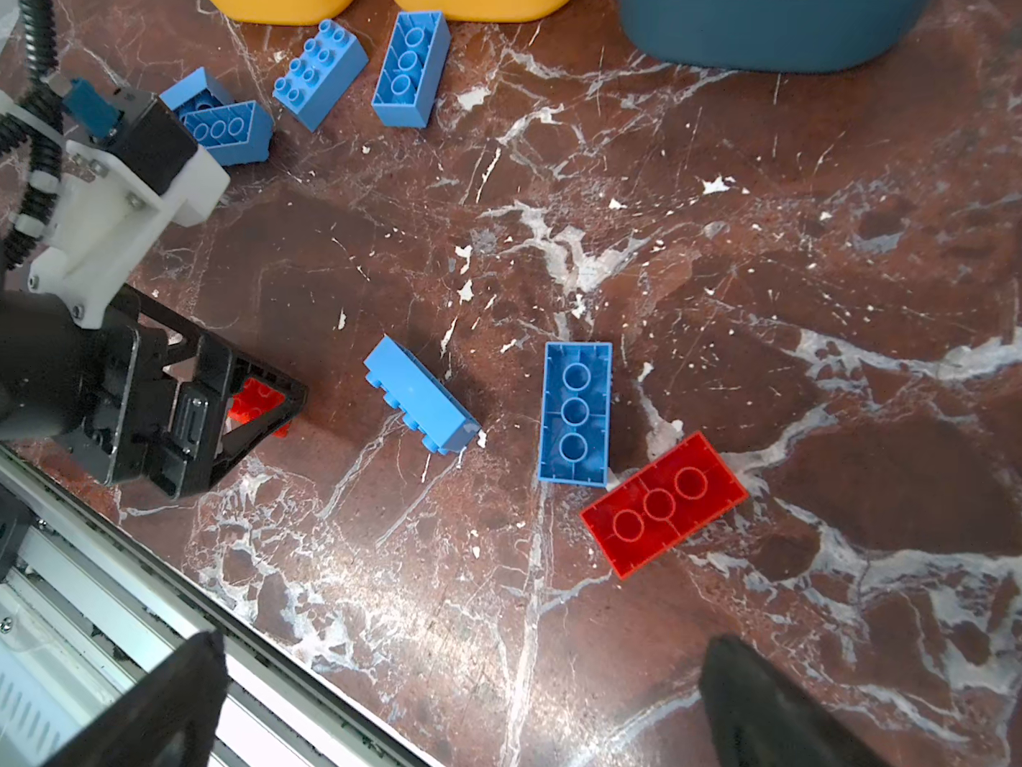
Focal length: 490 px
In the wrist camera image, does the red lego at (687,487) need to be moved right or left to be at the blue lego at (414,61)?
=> left
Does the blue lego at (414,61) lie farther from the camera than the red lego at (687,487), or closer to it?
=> farther
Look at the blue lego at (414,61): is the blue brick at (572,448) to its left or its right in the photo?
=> right
